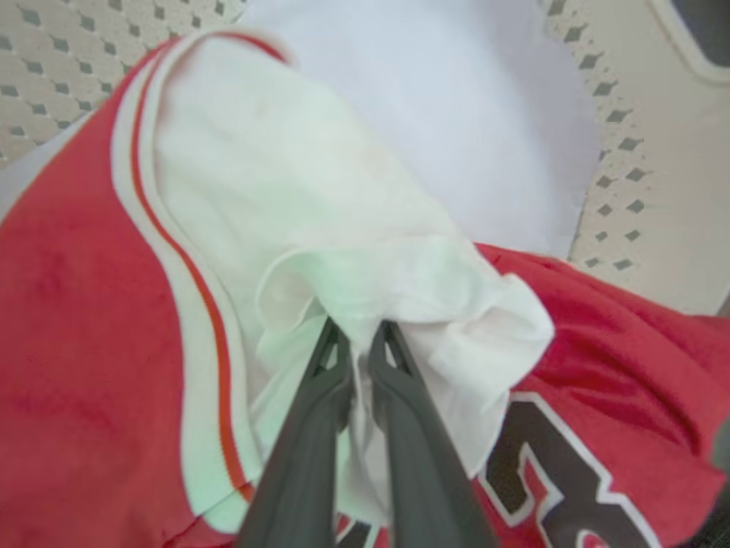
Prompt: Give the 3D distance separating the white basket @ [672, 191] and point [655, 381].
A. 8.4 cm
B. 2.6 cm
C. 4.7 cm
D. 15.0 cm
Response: A. 8.4 cm

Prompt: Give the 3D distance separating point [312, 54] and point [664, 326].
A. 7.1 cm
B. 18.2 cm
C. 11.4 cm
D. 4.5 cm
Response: B. 18.2 cm

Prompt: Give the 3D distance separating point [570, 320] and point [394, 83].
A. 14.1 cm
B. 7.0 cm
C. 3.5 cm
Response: A. 14.1 cm

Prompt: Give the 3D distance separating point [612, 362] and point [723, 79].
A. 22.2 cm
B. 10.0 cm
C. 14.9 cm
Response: B. 10.0 cm

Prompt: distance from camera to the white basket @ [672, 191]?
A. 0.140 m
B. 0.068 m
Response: A. 0.140 m

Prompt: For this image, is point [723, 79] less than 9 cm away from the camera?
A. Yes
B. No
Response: B. No

